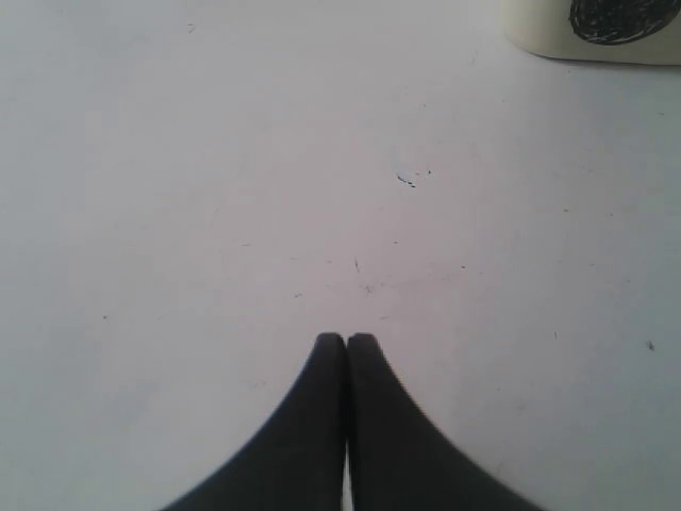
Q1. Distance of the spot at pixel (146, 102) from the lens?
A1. Approx. 38.1 centimeters.

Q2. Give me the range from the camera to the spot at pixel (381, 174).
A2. Approx. 31.8 centimeters.

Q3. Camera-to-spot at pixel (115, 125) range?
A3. Approx. 36.3 centimeters.

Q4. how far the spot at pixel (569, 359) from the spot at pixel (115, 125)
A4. Approx. 31.5 centimeters.

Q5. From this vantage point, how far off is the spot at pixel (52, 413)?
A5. Approx. 22.6 centimeters.

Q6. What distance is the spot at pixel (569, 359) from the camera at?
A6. Approx. 23.3 centimeters.

